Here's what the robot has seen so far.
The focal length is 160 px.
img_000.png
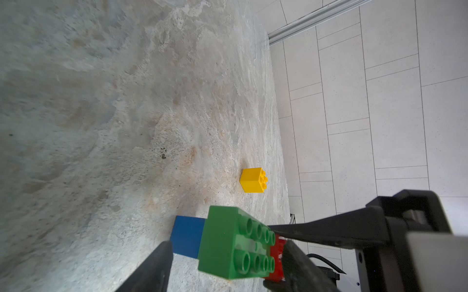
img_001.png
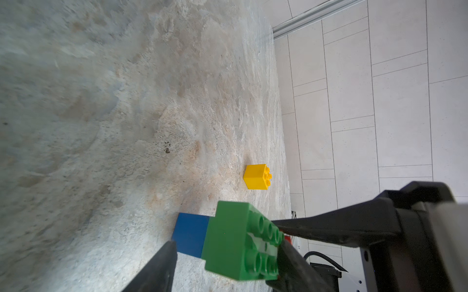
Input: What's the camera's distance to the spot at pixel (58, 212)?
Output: ~3.4 inches
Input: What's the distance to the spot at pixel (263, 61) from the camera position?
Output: ~18.5 inches
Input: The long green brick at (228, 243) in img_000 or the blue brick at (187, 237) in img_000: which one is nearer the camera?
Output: the long green brick
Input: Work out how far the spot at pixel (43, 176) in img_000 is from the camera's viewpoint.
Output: ~3.5 inches
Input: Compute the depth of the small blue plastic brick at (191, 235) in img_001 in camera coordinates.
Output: ~5.4 inches
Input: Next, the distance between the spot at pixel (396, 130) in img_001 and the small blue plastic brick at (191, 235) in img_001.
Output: ~28.8 inches
